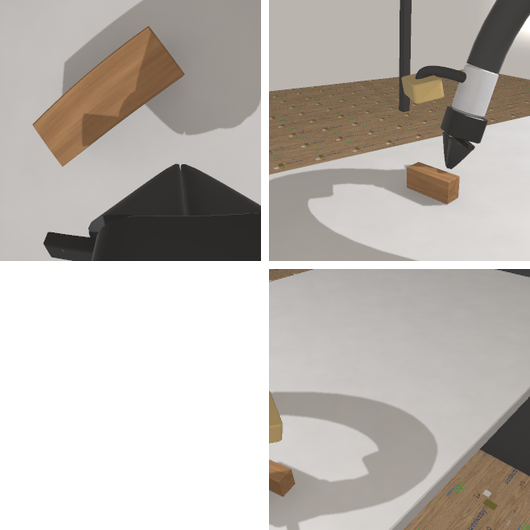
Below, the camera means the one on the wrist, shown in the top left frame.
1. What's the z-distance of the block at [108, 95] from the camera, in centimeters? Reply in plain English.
The distance between the lens and the block at [108, 95] is 9.1 cm.
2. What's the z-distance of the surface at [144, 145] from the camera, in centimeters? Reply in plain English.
The distance between the lens and the surface at [144, 145] is 12.4 cm.
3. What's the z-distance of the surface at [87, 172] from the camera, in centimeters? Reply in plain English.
The distance between the lens and the surface at [87, 172] is 13.4 cm.
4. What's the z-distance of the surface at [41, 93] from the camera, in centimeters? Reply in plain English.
The distance between the lens and the surface at [41, 93] is 13.0 cm.
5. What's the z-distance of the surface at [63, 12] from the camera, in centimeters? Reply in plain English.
The distance between the lens and the surface at [63, 12] is 11.8 cm.
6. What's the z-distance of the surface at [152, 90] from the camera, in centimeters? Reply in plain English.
The distance between the lens and the surface at [152, 90] is 8.7 cm.
